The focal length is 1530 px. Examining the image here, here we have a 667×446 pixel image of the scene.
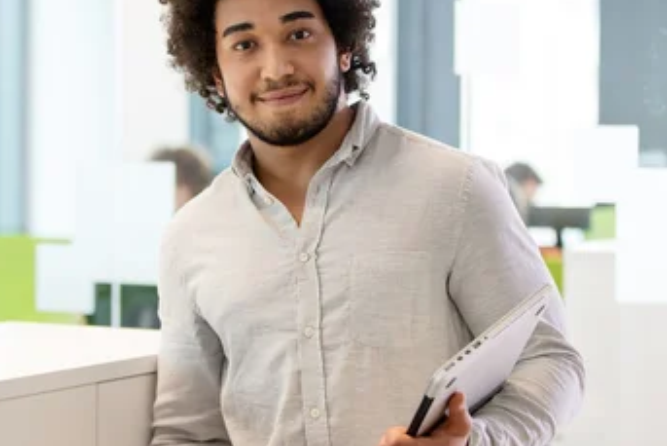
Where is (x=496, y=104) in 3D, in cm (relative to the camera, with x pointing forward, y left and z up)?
(387, -41, 30)

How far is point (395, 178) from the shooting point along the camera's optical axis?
5.73 feet

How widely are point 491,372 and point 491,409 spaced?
0.44ft

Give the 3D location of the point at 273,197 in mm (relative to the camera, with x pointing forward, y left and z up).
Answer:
(1783, 71, 30)

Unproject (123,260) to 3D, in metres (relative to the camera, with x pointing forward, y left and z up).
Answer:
(4.47, 0.62, -0.11)

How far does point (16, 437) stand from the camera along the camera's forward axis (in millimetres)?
1622

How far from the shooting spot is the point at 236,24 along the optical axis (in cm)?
182

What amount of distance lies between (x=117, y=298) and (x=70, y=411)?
2.83 metres

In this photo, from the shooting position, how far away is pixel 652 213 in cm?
362

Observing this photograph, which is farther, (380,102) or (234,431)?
(380,102)

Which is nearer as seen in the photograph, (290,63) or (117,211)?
(290,63)

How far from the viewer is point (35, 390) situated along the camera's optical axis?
164 cm

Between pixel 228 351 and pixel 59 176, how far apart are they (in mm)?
2938

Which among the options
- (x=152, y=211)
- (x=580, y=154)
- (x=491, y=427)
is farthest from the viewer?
(x=152, y=211)

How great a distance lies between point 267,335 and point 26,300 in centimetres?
302

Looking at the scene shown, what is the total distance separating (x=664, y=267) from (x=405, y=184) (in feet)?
6.47

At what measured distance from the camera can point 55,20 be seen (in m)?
4.60

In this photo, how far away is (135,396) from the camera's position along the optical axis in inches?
71.4

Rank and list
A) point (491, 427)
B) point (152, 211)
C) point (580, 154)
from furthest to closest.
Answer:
point (152, 211) → point (580, 154) → point (491, 427)

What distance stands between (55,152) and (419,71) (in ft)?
4.08

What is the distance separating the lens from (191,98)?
4.41 meters

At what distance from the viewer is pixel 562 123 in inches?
149
